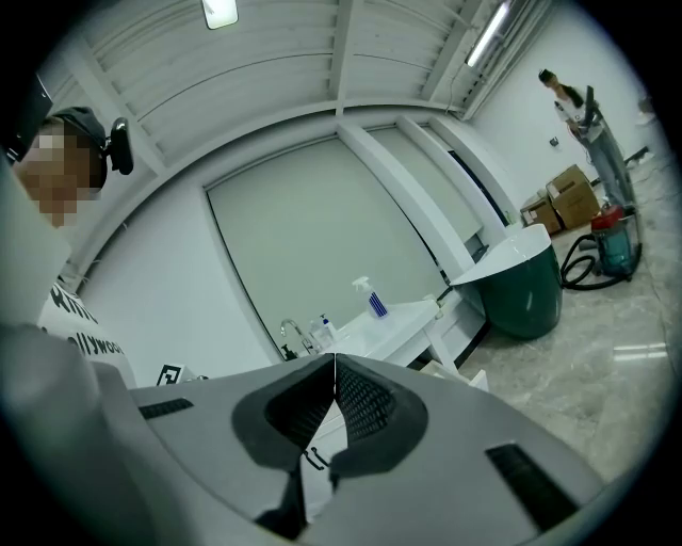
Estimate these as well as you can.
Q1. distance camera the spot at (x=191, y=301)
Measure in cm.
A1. That's 86.6 cm.

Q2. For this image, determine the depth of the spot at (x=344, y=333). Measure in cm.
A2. I'd estimate 92.4 cm.

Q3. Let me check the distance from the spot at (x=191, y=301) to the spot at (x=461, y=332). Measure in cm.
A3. They're about 199.0 cm apart.

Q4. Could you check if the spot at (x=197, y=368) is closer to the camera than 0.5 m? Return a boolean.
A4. false

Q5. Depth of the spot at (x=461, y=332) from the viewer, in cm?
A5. Maybe 104.0 cm.

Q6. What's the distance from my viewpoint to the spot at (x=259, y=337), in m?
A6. Roughly 0.938 m.

